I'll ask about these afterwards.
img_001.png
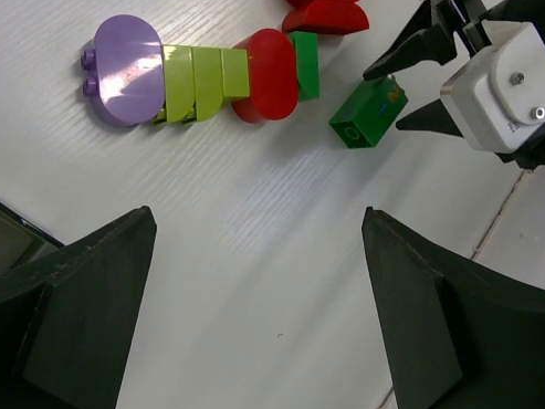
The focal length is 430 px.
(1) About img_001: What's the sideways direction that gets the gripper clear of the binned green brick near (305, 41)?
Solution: left
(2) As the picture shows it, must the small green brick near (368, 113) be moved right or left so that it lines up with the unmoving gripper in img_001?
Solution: left
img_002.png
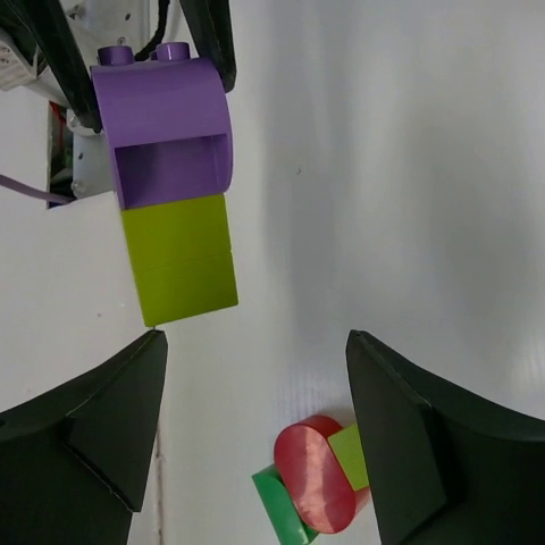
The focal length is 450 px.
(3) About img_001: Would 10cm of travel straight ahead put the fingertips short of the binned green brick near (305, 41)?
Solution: yep
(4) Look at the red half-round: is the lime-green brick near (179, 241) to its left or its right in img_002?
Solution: left
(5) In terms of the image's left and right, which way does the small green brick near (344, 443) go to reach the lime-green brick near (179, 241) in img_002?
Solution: left
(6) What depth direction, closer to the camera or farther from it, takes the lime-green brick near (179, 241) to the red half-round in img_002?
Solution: farther
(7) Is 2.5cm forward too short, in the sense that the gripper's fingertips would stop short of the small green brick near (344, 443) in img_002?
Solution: nope
